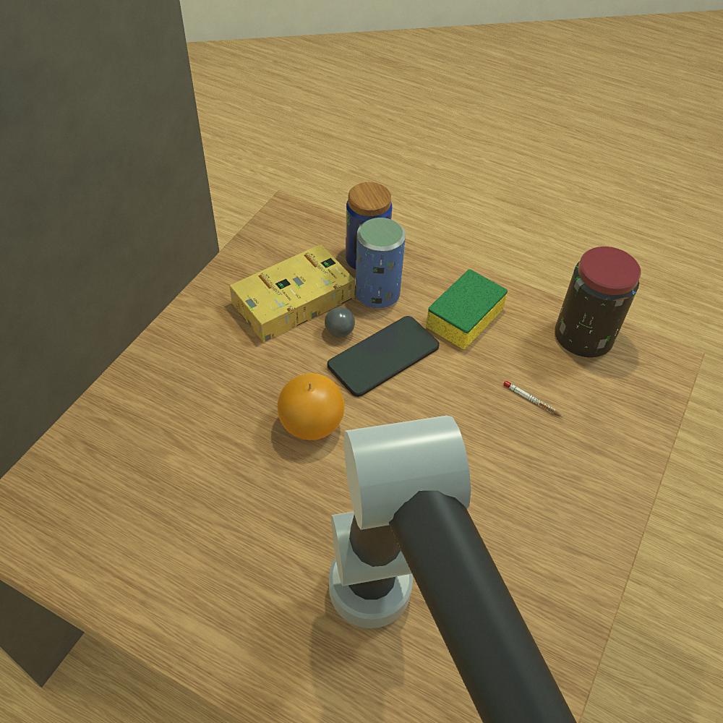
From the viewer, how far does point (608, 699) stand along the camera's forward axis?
1579 millimetres

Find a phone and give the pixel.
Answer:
(382, 356)

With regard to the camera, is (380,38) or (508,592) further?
(380,38)

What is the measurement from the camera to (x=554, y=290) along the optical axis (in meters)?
2.303

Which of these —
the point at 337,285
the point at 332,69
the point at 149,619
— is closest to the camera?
the point at 149,619

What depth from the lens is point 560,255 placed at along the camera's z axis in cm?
239.7

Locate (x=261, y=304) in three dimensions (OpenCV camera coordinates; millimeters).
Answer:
(-139, -79, 1073)

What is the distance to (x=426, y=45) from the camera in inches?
124.14

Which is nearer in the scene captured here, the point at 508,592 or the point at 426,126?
the point at 508,592

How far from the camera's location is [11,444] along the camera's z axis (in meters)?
1.180

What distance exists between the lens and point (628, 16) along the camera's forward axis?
334.6 centimetres

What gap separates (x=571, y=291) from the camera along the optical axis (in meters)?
1.022

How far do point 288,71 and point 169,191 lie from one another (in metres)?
1.913

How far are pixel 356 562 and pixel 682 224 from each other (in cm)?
214.7

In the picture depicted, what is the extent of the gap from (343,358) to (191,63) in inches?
93.36

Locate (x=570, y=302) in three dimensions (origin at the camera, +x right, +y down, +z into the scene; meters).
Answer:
(0.278, -0.078, 1.031)

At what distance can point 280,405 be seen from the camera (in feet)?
3.103

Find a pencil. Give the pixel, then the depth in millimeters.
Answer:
[531, 398], 1025 millimeters

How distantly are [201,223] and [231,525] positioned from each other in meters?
0.690
